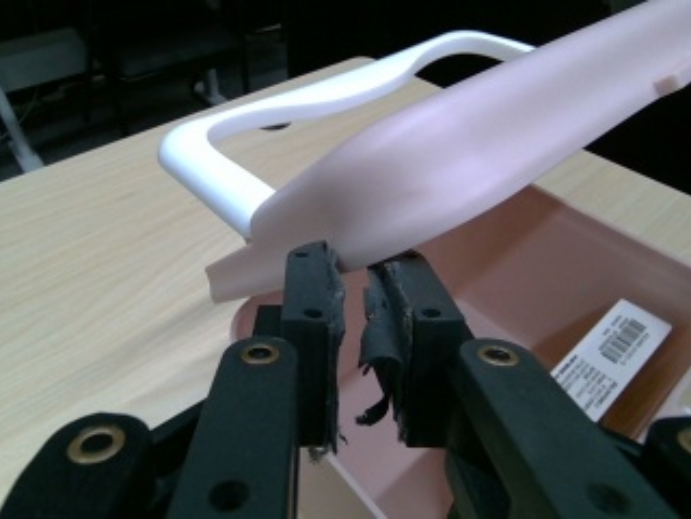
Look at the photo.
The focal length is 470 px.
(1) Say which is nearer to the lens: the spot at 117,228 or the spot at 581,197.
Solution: the spot at 117,228
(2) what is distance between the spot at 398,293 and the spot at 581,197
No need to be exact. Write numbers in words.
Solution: fifty centimetres
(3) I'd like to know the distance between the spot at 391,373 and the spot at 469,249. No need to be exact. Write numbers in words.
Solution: twenty-nine centimetres
